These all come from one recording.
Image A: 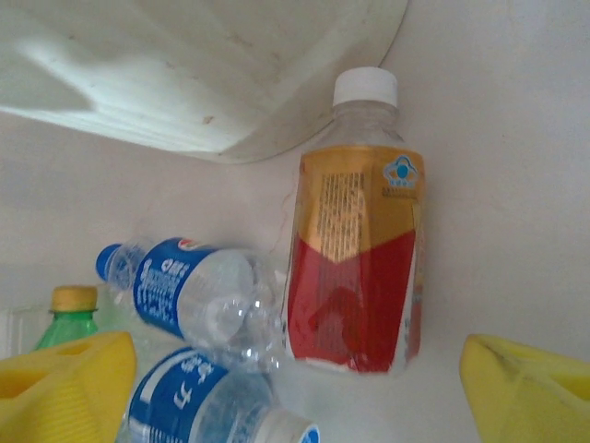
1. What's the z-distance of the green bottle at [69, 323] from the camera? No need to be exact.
Approx. 26 cm
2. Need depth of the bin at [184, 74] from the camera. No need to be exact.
Approx. 13 cm
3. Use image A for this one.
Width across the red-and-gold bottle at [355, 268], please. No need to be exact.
Approx. 5 cm
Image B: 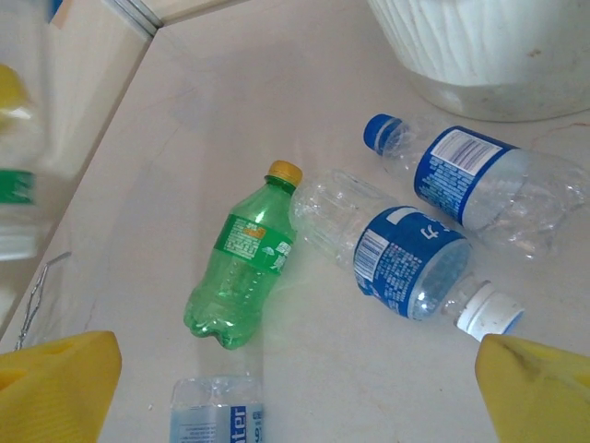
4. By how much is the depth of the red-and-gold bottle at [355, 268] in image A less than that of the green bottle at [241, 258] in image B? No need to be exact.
14 cm
